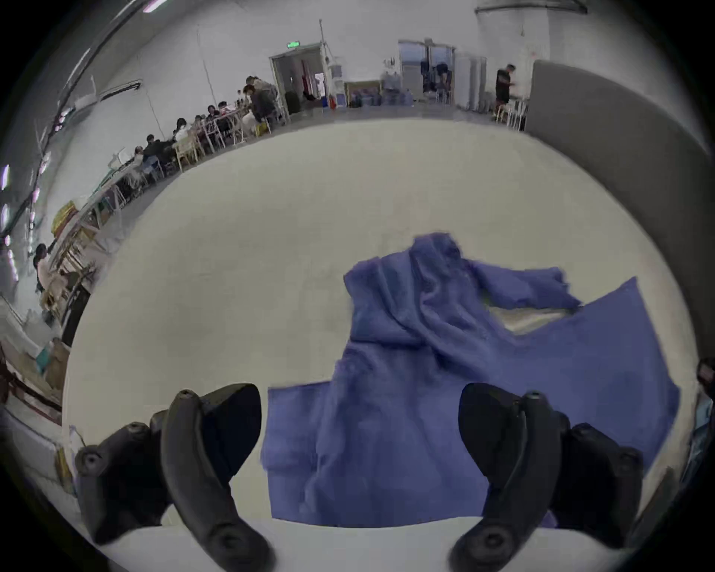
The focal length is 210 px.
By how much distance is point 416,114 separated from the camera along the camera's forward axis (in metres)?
3.313

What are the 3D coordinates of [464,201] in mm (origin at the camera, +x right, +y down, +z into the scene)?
(226, -181, 391)

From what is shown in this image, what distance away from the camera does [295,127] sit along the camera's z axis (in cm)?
322.7

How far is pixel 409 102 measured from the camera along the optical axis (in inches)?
157.31

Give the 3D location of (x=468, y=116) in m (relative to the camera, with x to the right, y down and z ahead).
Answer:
(2.530, -3.882, 3.367)

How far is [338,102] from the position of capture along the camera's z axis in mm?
4308

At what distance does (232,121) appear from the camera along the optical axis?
300.2cm

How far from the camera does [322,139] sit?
0.615 m

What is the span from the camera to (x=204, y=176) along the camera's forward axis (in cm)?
62.7

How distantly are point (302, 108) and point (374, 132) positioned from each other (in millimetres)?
6785

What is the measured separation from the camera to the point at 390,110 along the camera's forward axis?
360.3cm

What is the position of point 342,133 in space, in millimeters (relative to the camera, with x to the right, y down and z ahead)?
(-54, -552, 635)

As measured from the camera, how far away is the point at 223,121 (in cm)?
303.5
